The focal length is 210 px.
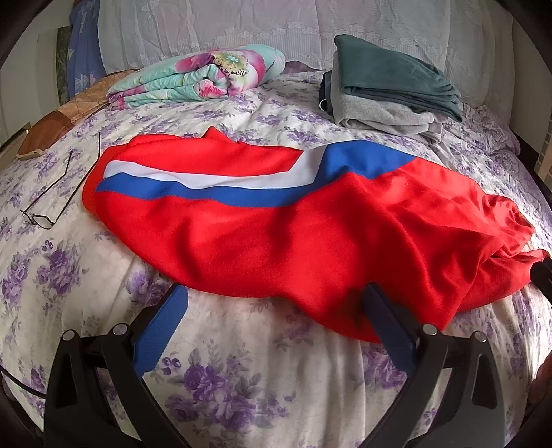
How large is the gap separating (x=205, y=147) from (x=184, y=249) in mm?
101

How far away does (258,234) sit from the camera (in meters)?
0.125

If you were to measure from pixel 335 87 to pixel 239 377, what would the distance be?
41.7 centimetres

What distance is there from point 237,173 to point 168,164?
0.058 metres

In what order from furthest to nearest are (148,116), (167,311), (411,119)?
(148,116)
(411,119)
(167,311)

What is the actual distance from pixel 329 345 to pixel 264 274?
52mm

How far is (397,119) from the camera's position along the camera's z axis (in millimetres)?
276

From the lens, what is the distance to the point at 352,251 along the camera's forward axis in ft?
0.396

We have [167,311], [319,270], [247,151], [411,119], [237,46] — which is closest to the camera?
[167,311]

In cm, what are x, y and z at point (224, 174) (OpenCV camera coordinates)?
(-4.1, -4.3, 16.7)

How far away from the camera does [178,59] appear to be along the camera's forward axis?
0.339 meters

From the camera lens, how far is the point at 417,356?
5.4 centimetres

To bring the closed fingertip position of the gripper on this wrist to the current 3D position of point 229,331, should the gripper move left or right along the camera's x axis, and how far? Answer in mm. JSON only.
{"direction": "left", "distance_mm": 23}

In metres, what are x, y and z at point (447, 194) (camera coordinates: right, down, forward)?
(0.203, -0.037, 0.186)

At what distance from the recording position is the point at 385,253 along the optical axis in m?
0.114

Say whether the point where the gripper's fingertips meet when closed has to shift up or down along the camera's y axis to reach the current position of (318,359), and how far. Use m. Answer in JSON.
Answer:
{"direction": "down", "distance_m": 0.033}

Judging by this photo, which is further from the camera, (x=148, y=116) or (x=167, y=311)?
(x=148, y=116)

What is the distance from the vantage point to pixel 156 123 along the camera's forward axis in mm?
278

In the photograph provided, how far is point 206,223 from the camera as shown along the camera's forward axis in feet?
0.402

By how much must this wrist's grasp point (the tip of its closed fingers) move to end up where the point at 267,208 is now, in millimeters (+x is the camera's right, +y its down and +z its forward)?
(-5, -47, 18)

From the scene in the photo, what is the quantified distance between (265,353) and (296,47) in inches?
32.97

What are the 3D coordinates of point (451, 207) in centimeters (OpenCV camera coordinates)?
(18.4, -1.9, 16.4)

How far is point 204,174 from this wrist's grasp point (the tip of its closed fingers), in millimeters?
99

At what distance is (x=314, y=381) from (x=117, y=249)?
14.4 cm

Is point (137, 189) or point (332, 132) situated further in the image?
point (332, 132)

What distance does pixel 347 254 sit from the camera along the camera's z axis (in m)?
0.119

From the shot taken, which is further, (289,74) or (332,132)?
(289,74)
